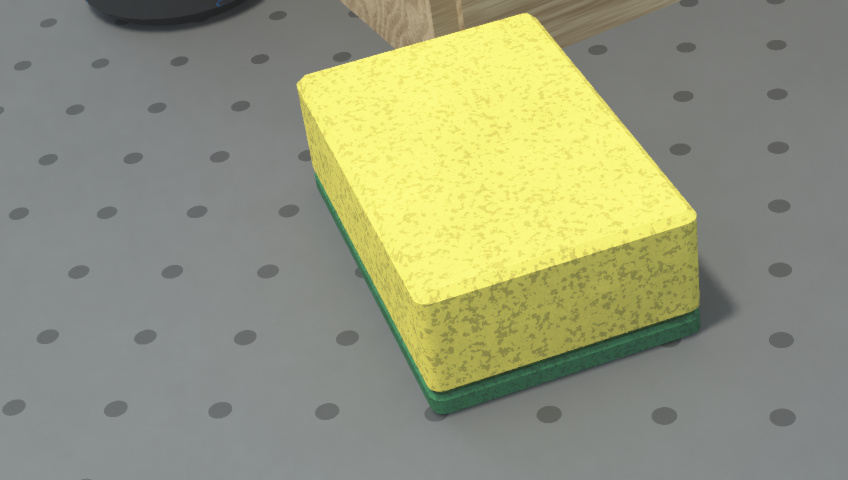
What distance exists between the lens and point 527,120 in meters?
0.425

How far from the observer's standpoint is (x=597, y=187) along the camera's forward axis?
400 mm

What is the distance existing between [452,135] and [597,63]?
0.098 m

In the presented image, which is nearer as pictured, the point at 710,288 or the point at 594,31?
the point at 710,288

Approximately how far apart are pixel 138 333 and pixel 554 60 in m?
0.126

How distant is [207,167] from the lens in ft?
1.609

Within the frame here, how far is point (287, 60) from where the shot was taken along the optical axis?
0.531m

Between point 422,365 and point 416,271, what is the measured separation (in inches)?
0.92

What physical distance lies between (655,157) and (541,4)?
6.6 centimetres

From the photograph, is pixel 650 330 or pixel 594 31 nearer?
pixel 650 330

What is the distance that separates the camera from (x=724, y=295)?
41.9 cm

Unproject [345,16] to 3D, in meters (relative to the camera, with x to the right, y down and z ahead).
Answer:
(-0.025, -0.070, 0.548)

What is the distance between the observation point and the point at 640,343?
1.326 ft

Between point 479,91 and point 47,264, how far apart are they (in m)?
0.125

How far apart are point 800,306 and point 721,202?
46mm

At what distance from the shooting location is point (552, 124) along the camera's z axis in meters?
0.423

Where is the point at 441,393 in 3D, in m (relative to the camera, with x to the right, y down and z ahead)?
(0.004, 0.035, 0.395)

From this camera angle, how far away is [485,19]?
19.59 inches

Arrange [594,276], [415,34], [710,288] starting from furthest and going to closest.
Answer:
[415,34] > [710,288] > [594,276]

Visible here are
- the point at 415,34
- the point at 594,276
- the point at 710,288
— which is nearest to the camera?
the point at 594,276

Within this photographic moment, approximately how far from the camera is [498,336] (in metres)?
0.389

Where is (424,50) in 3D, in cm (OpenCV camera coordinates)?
(0.0, -5.0, 45.7)
